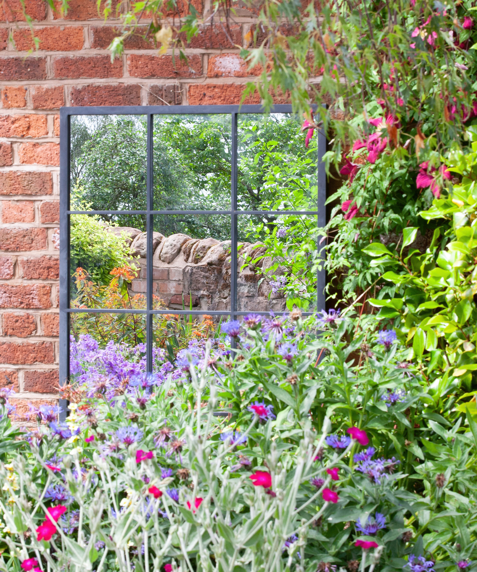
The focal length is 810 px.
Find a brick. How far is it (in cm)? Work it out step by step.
Pixel: (163, 66)
Edges: (127, 65), (201, 67)
Size in pixels = √((201 - 127)² + (67 - 65)²) = 74 px
True size ≈ 21.5 cm
Depth = focal length × true size / size in pixels = 810 × 21.5 / 74 = 235.3 cm
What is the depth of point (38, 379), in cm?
240.2
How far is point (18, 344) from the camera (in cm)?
240.8
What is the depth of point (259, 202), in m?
2.37
